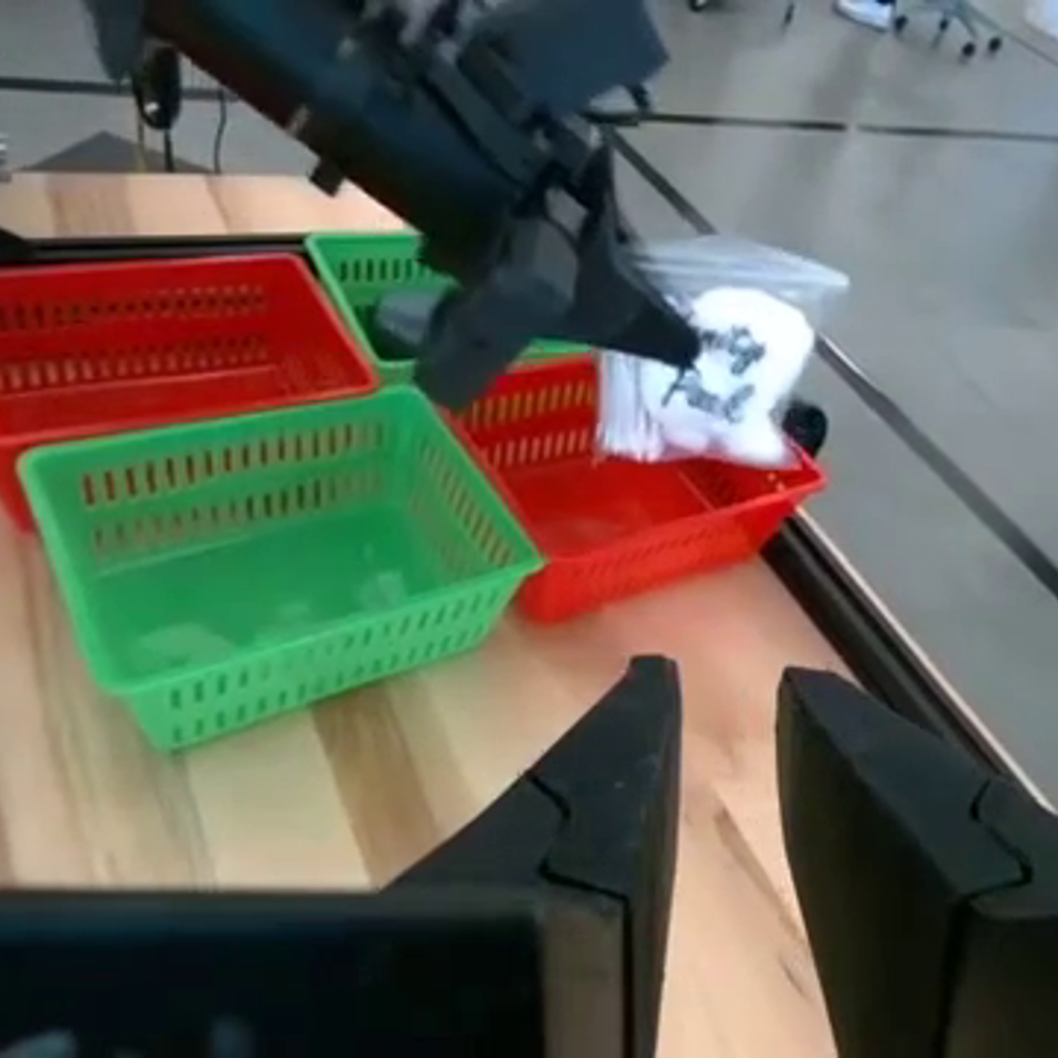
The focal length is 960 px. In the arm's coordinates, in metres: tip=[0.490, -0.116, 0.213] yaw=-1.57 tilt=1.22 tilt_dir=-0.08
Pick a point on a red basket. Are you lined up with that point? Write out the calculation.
Red basket: pixel (80, 351)
Spot straight below the gripper: below the image
Error right in the image ≈ -0.223 m
Error up in the image ≈ 0.301 m
Image right, in the arm's axes = (cos(yaw), sin(yaw)) = (cos(-1.57), sin(-1.57)) = (0.001, -1.000)
Image up, in the arm's axes = (-sin(yaw), cos(yaw)) = (1.000, 0.001)
Move = error right × image right + error up × image up = -0.223 × (0.001, -1.000) + 0.301 × (1.000, 0.001) = (0.301, 0.223) m
Goal = tip + move = (0.490, -0.116) + (0.301, 0.223) = (0.791, 0.107) m
Length of the move = √(0.301² + 0.223²) = 0.375 m
Lined up (within 0.02 m)? 0.375 ≥ 0.02, so no
